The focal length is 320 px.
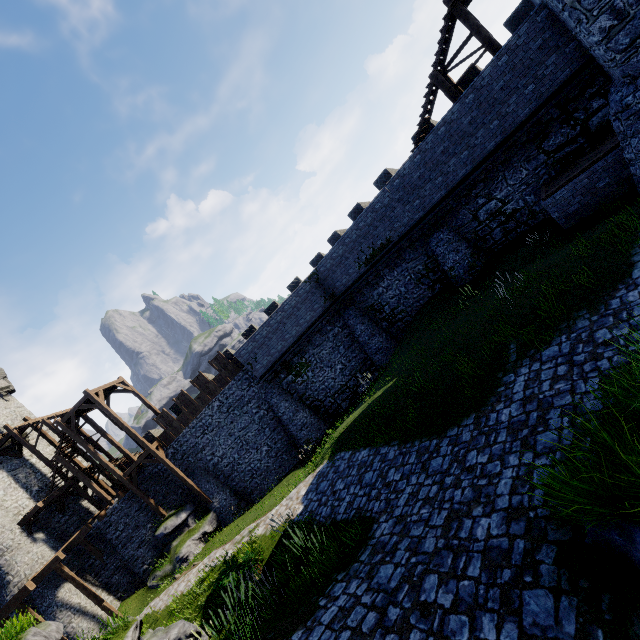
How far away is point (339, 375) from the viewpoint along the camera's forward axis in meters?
24.1

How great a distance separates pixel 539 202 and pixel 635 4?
7153 millimetres

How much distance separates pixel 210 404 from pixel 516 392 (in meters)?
21.4

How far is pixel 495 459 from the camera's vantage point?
6.51 metres

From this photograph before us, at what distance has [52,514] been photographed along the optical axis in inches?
961

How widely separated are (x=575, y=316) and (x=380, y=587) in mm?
7694

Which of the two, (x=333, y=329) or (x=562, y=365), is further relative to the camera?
(x=333, y=329)

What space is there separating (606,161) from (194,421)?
87.9 feet

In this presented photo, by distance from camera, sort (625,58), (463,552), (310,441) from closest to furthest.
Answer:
(463,552) < (625,58) < (310,441)

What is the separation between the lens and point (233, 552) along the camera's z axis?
12.8 meters

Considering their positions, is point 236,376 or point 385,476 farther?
point 236,376

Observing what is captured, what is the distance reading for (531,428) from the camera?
6.43m

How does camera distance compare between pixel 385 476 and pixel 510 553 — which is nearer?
pixel 510 553

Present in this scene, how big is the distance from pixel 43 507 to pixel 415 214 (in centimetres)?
3249

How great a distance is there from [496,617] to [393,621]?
5.39ft

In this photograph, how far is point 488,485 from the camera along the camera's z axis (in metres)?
6.10

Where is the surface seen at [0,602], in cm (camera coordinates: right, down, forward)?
(-2086, 1844, 2089)

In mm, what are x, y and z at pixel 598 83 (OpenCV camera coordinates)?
(10294, -8742, 11828)

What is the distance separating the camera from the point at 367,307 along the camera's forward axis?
22.9m

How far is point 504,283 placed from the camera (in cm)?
1338

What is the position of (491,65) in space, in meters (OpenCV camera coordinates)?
(6.73, -9.99, 12.56)

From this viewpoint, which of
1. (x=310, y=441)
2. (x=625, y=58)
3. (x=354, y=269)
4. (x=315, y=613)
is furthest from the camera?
(x=310, y=441)

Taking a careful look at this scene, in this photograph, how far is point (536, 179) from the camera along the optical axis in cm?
1427
